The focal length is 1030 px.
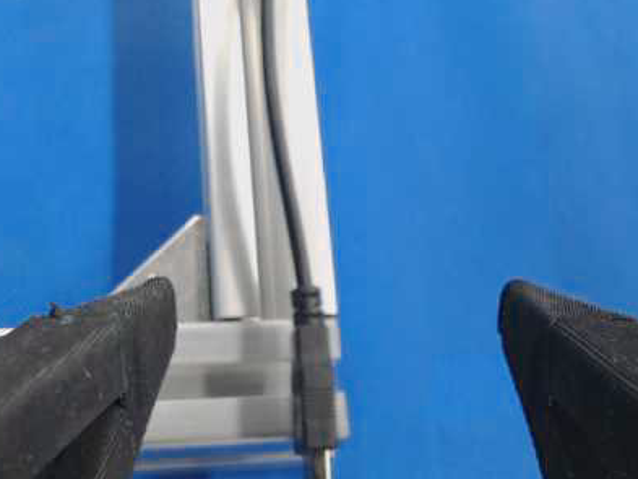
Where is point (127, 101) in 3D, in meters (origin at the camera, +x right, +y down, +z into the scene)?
(-0.054, -0.039, 0.294)

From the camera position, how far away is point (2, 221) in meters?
0.27

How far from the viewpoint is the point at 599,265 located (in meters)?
0.30

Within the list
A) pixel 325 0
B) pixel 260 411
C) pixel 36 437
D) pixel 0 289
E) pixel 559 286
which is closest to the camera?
pixel 36 437

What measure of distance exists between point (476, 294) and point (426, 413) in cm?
3.8

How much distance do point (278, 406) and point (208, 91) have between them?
0.09 metres

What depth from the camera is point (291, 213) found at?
248 mm

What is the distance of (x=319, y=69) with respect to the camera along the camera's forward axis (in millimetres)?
312

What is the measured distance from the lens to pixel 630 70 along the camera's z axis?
332mm

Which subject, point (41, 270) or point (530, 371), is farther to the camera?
point (41, 270)

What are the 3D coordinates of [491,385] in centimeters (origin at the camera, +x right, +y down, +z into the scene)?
(4.6, 3.9, 27.6)

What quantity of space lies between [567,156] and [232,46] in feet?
0.35

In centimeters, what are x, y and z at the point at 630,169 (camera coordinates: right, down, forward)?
(9.5, -2.1, 31.5)

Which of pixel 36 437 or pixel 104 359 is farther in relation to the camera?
pixel 104 359

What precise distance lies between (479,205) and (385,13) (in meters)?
0.07

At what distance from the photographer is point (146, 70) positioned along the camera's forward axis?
30.0 cm

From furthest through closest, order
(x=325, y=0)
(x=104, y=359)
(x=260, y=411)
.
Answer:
(x=325, y=0), (x=260, y=411), (x=104, y=359)

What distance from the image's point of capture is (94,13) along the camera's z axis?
30.5cm

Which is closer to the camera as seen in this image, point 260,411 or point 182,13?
point 260,411

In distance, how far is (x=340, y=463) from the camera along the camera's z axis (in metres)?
0.26

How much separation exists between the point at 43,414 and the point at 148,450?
132 millimetres

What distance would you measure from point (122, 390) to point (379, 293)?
154 millimetres

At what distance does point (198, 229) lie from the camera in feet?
0.84
